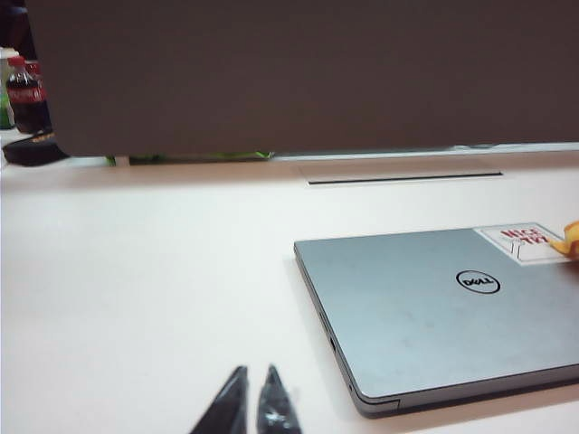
How far must the jaws travel forward to reach the level of the dark oval logo? 262 mm.
Should the hand be moved left or right to match up with the dark oval logo? Right.
Given the gripper's current pointing direction, how far ahead of the fingertips is the thin silver-grey laptop? 203 mm.
How far do the fingertips need to slide left or right to match up with the thin silver-grey laptop? 127 mm right.
